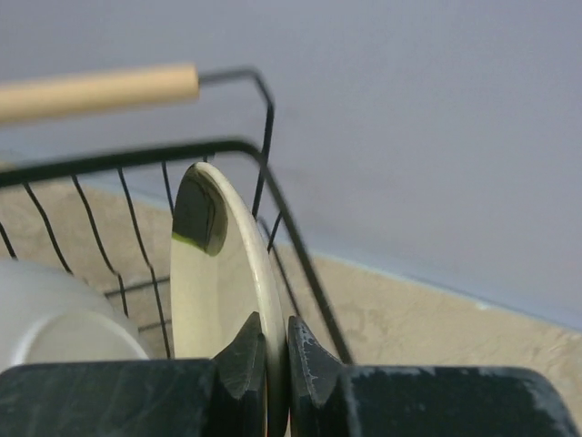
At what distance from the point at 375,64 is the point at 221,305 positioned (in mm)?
170

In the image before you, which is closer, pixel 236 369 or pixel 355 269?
pixel 236 369

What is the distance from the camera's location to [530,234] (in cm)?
31.4

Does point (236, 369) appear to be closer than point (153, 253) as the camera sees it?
Yes

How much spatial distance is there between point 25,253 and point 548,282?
1.560 feet

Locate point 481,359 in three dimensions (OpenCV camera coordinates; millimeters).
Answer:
(170, 125, 350)

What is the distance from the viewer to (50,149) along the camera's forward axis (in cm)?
40.0

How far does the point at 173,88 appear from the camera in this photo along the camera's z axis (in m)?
0.213

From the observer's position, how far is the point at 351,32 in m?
0.232

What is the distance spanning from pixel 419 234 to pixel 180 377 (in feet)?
1.112

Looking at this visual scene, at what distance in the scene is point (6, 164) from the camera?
0.408m

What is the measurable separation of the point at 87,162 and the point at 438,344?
1.041 feet

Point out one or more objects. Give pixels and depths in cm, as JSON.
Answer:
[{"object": "upright white plate", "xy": [211, 273], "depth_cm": 19.0}]

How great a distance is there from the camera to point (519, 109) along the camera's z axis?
240 mm

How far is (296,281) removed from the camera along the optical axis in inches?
14.71

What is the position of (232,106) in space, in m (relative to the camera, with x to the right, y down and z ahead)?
(-0.045, -0.085, 0.300)

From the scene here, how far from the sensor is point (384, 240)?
371mm

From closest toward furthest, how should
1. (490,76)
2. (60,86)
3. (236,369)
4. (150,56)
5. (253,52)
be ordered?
1. (236,369)
2. (60,86)
3. (490,76)
4. (253,52)
5. (150,56)
